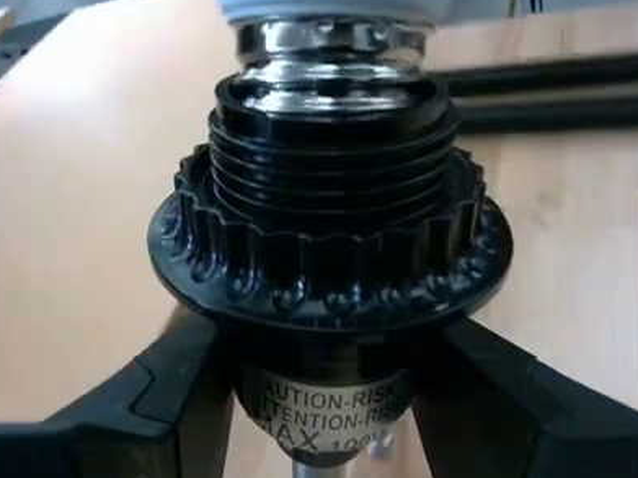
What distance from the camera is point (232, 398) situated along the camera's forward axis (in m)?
0.091

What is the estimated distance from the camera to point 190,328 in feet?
0.279

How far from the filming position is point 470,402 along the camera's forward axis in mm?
75

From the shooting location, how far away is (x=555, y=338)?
0.326 m

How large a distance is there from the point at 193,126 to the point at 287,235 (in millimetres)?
584

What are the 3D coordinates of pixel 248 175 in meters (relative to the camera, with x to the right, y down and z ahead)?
(-0.010, -0.009, 0.073)

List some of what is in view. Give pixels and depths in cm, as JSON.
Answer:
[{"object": "black socket", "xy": [333, 235], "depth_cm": 6.9}]

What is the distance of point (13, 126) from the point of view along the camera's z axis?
813 mm

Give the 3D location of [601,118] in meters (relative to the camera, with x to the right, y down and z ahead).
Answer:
(0.212, -0.092, 0.416)

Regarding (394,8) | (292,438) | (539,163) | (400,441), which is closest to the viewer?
(394,8)

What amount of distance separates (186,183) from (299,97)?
23 mm

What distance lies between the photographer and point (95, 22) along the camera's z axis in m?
1.020

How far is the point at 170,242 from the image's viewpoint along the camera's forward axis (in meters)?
0.081

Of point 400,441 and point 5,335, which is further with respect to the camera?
point 5,335

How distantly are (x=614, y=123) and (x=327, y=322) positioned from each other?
1.382 feet

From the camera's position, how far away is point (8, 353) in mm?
462

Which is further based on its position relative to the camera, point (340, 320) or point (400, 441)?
point (400, 441)

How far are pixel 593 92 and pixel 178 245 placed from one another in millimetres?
447
